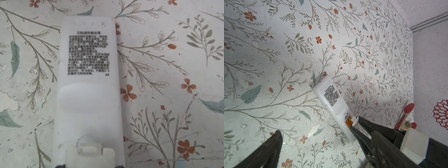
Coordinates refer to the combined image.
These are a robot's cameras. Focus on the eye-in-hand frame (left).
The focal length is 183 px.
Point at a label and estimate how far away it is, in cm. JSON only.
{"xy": [88, 53], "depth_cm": 14.8}
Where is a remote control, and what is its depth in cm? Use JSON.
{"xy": [90, 106], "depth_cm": 12.9}
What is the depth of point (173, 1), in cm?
19.8
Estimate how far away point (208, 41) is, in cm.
18.0
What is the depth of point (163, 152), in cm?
13.8
